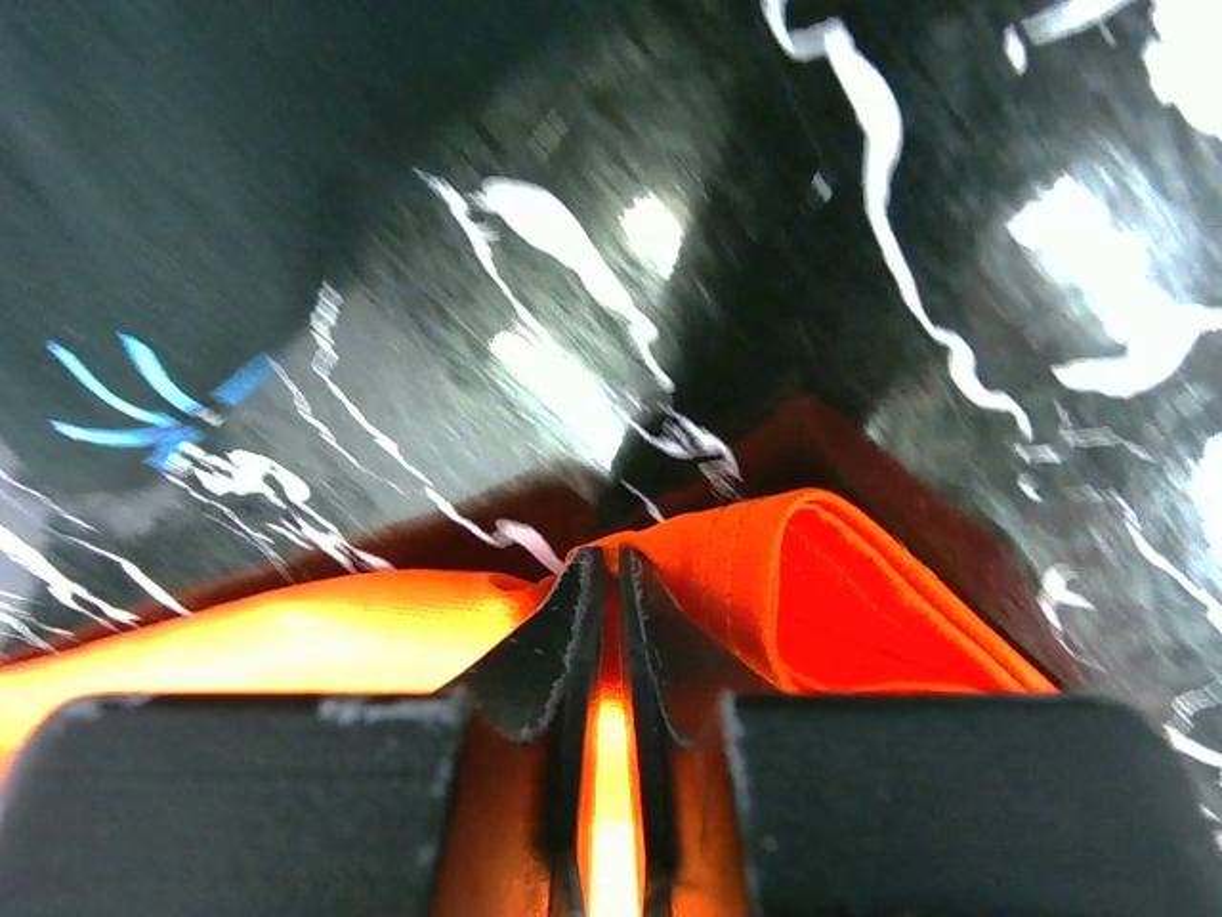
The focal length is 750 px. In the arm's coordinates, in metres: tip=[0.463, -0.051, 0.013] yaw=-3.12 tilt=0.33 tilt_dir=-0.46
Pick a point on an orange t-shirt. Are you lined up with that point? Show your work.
Orange t-shirt: at (841, 591)
Where the gripper would land: (611, 559)
Gap right in the picture: about 0.043 m
Gap up in the picture: about 0.012 m, ignoring height (the point only appears below the landing spot because of the viewpoint)
Picture right, in the arm's axes = (cos(yaw), sin(yaw)) = (cos(-3.12), sin(-3.12)) = (-1.000, -0.022)
Picture up, in the arm's axes = (-sin(yaw), cos(yaw)) = (0.022, -1.000)
Move = gap right * picture right + gap up * picture up = 0.043 * (-1.000, -0.022) + 0.012 * (0.022, -1.000) = (-0.043, -0.013) m
New position = tip + move = (0.463, -0.051) + (-0.043, -0.013) = (0.420, -0.064) m
Length of the move = sqrt((-0.043)^2 + (-0.013)^2) = 0.045 m
Lined up (within 0.02 m)? 0.045 >= 0.02, so no
